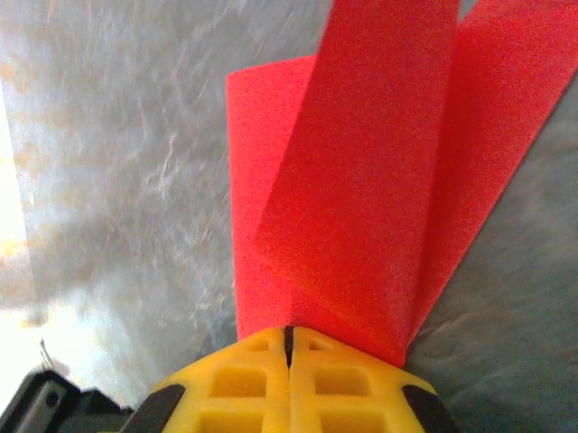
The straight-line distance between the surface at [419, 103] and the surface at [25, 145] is 0.496 m.
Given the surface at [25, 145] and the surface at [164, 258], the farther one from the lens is the surface at [25, 145].
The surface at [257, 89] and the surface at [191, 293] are 0.087 m apart.
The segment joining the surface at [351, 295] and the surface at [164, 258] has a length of 0.106 m.
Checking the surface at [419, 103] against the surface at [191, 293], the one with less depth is the surface at [419, 103].
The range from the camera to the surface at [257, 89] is 0.090 m.
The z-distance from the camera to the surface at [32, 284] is 0.569 m.
